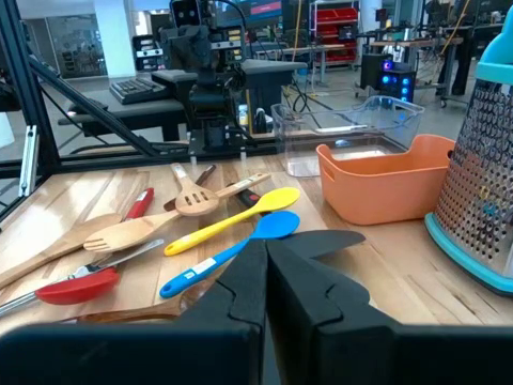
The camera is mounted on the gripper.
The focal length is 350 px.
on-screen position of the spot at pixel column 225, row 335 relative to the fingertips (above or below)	below
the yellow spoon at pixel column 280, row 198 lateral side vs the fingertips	right
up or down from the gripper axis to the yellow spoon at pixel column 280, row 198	down
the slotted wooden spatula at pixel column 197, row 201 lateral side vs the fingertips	left
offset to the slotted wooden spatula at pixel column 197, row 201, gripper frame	left by 61 mm, down by 126 mm, forward by 360 mm
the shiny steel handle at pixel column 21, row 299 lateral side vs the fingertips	left
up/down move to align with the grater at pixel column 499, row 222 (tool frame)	down by 82 mm
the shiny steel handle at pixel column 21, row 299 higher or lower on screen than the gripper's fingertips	lower
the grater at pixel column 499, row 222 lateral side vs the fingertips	right
